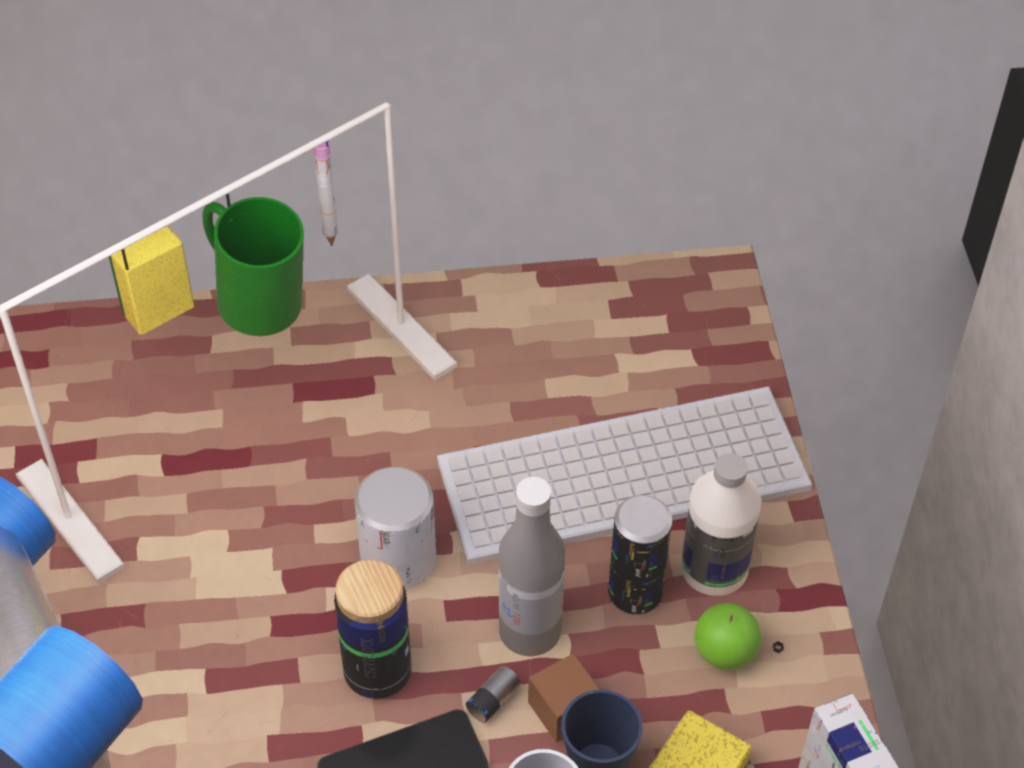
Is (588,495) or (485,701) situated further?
(588,495)

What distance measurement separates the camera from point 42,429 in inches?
69.05

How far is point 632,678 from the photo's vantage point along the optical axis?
177.5cm

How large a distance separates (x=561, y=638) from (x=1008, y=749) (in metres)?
0.76

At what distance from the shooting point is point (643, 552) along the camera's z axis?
172.7cm

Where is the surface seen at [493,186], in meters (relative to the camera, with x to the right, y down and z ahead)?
(-0.034, -0.358, 3.412)

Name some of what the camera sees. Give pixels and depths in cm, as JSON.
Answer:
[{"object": "battery", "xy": [493, 694], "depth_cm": 173.6}, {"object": "sponge", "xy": [152, 280], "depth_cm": 172.0}]

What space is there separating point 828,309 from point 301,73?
1.11m

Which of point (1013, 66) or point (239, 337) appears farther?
point (1013, 66)

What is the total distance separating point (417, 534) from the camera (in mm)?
1767

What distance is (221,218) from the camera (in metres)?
1.72

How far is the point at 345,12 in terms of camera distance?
12.150 ft

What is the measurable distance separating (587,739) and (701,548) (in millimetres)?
210

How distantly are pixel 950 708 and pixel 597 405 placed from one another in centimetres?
83.3

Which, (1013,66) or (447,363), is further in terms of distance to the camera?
(1013,66)

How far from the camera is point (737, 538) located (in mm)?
1756

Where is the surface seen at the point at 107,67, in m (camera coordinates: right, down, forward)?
(-0.773, -0.605, 3.602)

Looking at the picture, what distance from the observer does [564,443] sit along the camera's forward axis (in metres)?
1.92
